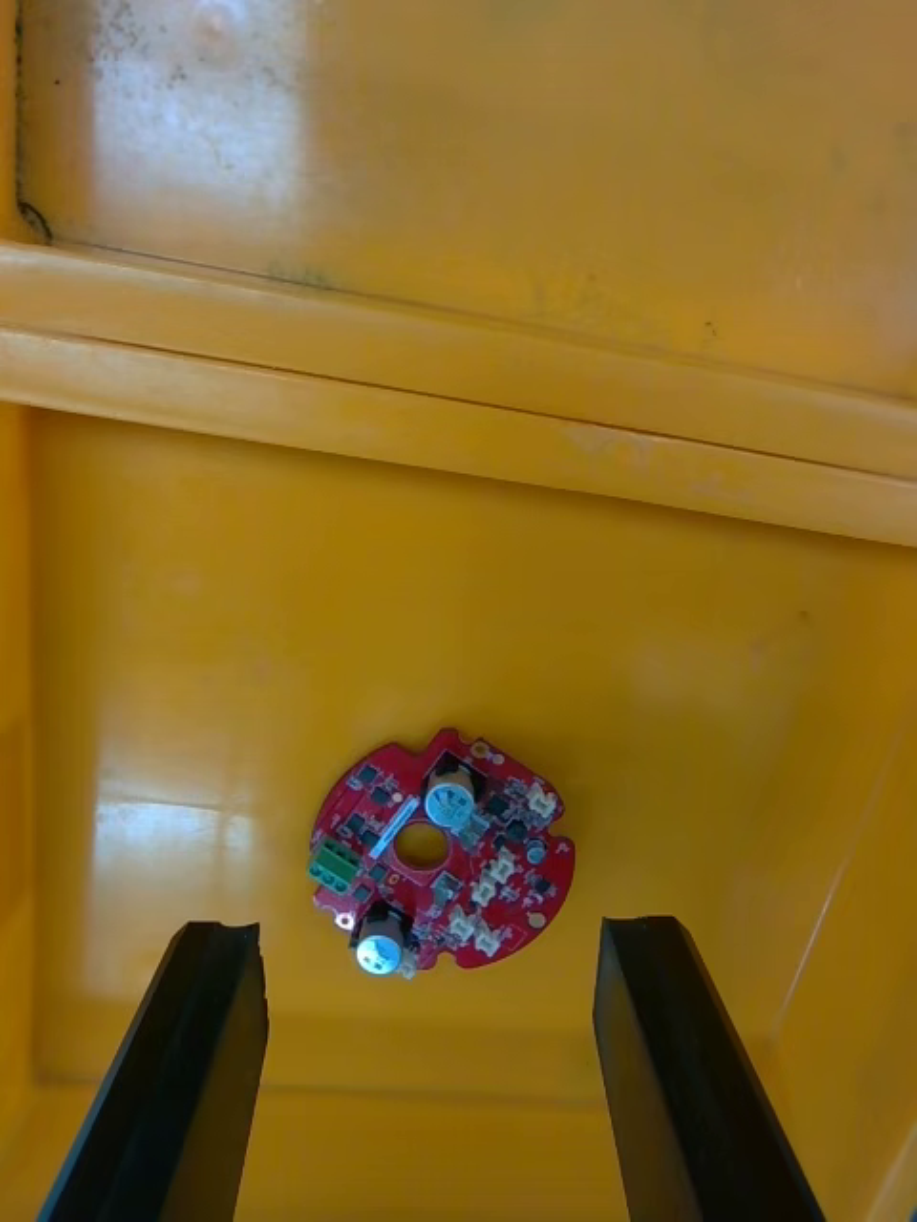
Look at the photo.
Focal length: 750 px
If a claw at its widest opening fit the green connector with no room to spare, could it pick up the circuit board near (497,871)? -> no
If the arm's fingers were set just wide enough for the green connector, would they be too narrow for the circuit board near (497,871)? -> yes
